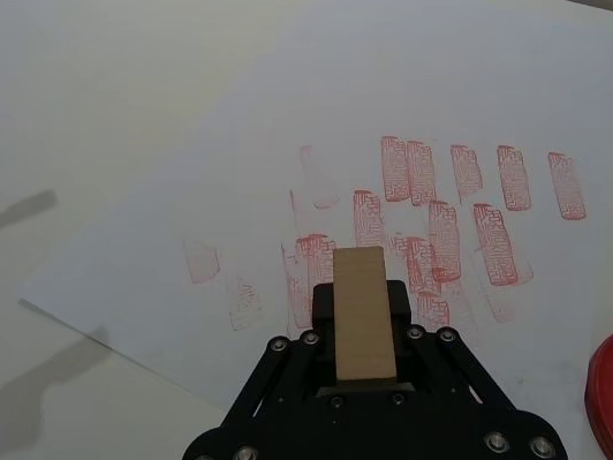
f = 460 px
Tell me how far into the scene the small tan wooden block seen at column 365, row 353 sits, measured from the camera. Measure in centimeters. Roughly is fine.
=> ~15 centimeters
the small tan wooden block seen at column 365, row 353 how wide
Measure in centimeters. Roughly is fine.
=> ~2 centimeters
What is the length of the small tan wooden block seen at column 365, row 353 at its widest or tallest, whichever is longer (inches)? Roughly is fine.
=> ~2 inches
